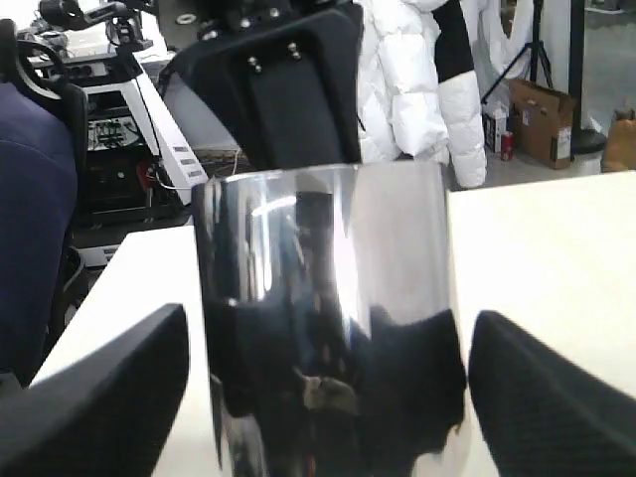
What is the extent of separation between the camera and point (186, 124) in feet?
9.029

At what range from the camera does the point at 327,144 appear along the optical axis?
0.175 meters

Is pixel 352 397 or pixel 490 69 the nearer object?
pixel 352 397

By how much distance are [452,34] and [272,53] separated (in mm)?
1620

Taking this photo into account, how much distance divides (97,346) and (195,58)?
0.394m

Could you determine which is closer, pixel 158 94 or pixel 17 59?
pixel 17 59

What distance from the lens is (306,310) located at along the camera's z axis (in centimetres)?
9.5

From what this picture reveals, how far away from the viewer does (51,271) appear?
2.154 feet

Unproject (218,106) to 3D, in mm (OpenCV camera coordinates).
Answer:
(-34, -38, 169)

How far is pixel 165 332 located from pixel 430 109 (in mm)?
1487

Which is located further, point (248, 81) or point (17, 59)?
point (17, 59)

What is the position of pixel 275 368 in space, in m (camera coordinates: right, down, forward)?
(-0.008, 0.029, 0.097)

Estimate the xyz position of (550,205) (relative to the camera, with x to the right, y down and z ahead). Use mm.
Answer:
(284, -16, 604)

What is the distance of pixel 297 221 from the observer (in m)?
0.095

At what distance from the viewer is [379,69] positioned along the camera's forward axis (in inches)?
60.08

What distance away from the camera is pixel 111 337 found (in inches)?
18.97

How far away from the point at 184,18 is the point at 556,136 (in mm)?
2428

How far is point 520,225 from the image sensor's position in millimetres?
573

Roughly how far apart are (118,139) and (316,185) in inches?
85.62

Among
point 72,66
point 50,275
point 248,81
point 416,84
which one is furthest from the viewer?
point 72,66

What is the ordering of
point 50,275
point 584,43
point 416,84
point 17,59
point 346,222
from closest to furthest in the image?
1. point 346,222
2. point 50,275
3. point 17,59
4. point 416,84
5. point 584,43

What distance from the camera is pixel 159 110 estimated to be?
208.8 centimetres

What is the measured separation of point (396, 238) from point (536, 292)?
0.413 m
